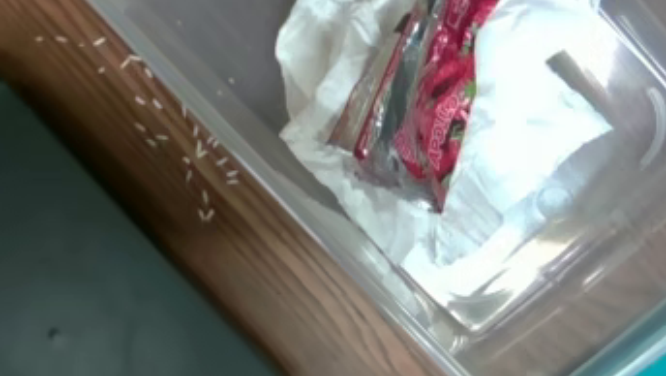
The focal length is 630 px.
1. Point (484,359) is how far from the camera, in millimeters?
Somewhere near 345 mm.
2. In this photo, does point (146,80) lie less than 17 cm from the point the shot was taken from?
No
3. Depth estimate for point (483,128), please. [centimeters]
Looks like 32.4 cm.
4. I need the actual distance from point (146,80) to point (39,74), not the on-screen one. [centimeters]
Looks like 5.9 cm.
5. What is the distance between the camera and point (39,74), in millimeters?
337 mm or so.
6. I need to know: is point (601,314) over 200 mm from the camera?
Yes
